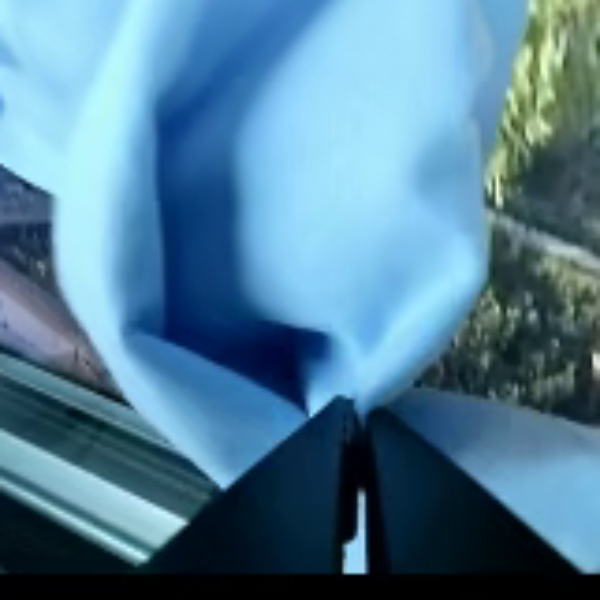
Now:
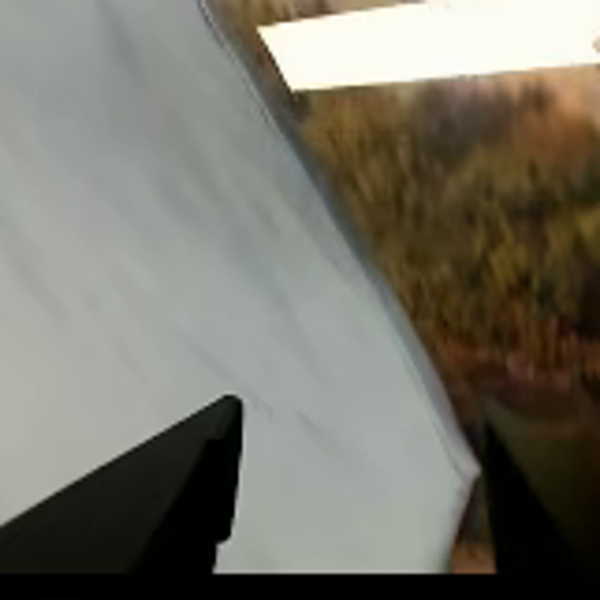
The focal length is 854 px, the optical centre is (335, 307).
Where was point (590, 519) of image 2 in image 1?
on the gripper
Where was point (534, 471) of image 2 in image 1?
on the gripper
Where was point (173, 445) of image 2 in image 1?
on the gripper
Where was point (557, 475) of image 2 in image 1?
on the gripper
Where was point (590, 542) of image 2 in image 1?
on the gripper
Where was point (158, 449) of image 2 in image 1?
on the gripper
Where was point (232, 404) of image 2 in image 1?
on the gripper
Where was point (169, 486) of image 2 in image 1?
on the gripper
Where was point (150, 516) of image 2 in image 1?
on the gripper
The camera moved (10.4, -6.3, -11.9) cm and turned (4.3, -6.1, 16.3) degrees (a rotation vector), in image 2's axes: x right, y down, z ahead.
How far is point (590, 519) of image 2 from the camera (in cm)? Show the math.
Match in image 1: it moves with the camera, so can't triangulate
Estimated depth ≈ 13.3 cm
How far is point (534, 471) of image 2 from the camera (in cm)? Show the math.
Match in image 1: it moves with the camera, so can't triangulate
Estimated depth ≈ 15.2 cm
